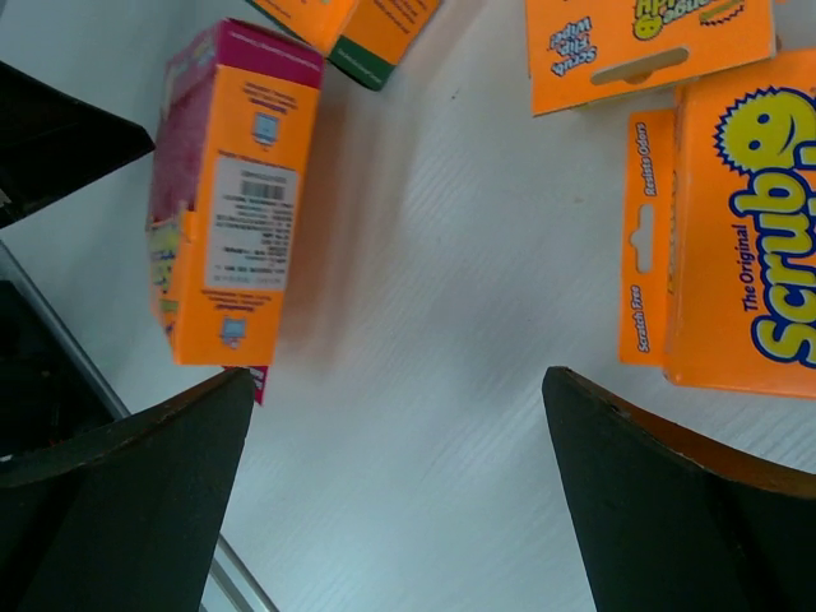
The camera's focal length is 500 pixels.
The axial distance from the jaws to the box at (239, 109) is 0.101 meters.
Horizontally, the orange pack at (721, 309) is offset from the gripper to the right.
With respect to the fingers, the box at (239, 109) is located on the left.
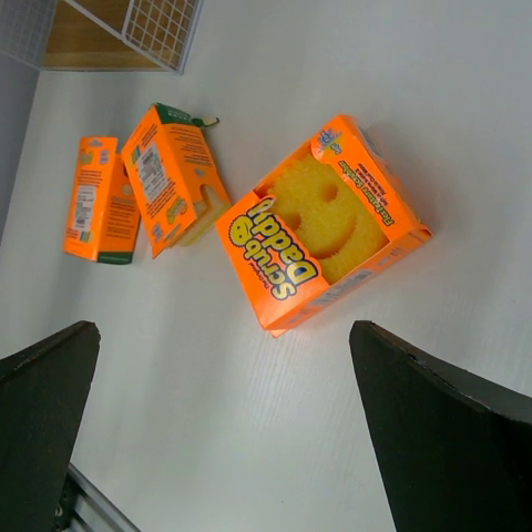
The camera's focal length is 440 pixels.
The axial distance from the jaws to the orange Scrub Daddy pack at (327, 221) is 0.144 meters.
Horizontally, the orange Scrub Daddy pack at (327, 221) is offset from the gripper to the right.
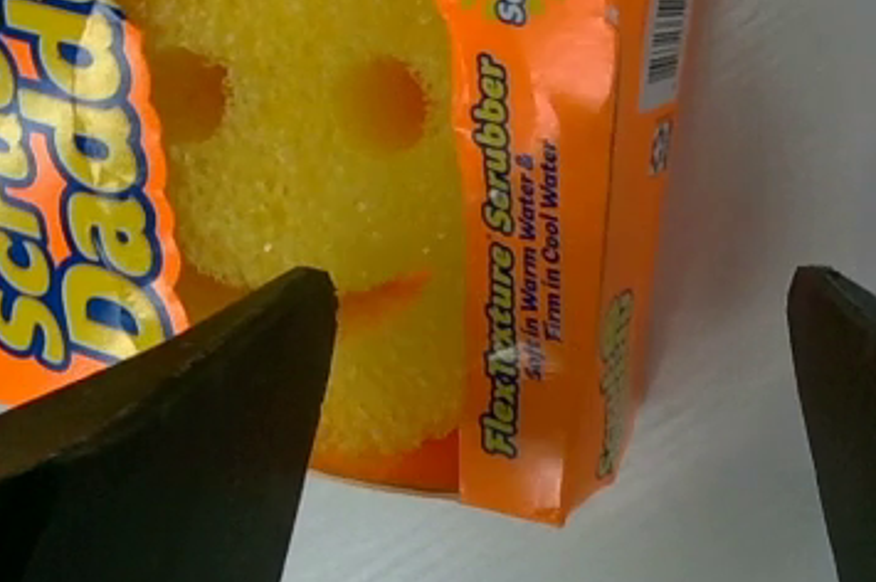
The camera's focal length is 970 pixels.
The axial distance from the jaws to the orange Scrub Daddy pack at (203, 53) is 0.029 meters.
Horizontally, the orange Scrub Daddy pack at (203, 53) is offset from the gripper to the left.
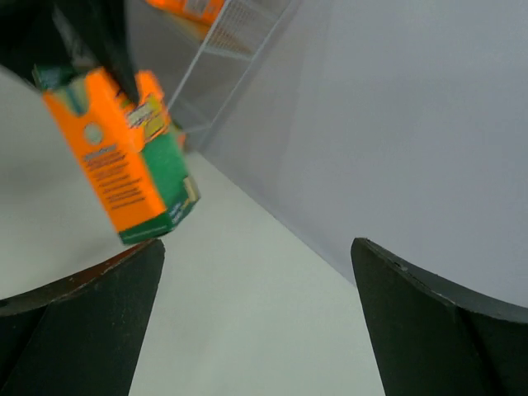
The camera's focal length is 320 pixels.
The axial distance from the jaws to the Sponge Daddy pack at (124, 144) is 0.087 meters.
Horizontally, the Sponge Daddy pack at (124, 144) is offset from the gripper to the left.
